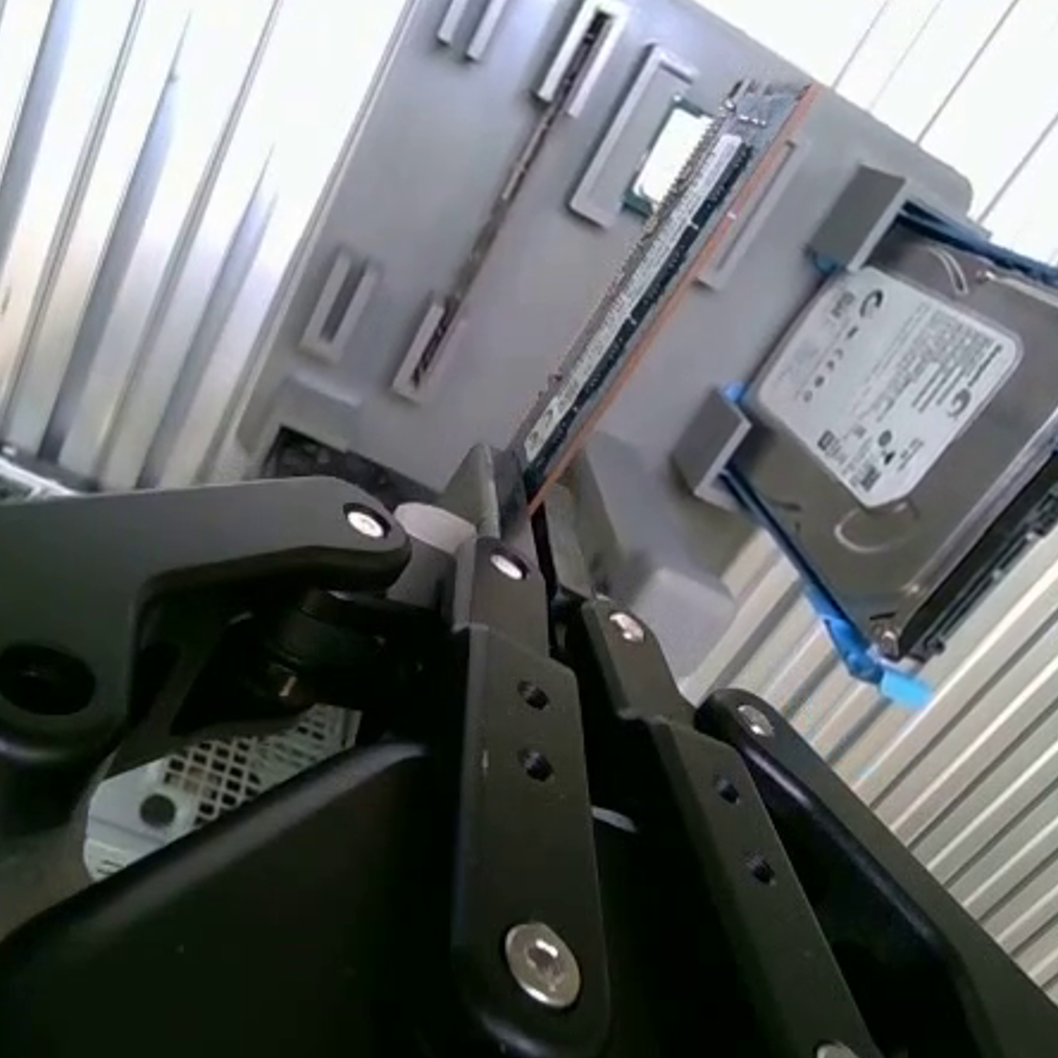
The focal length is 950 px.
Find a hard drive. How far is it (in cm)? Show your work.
Pixel: (916, 401)
Endpoints: (813, 574), (1029, 280)
Size in pixels = sqrt((1029 - 813)^2 + (574 - 280)^2) = 365 px
True size: about 9.9 cm
Distance from the camera = focal length * true size / size in pixels = 950 * 9.9 / 365 = 25.8 cm
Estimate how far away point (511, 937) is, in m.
0.064
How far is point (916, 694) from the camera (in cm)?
24.9
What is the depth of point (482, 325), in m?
0.355
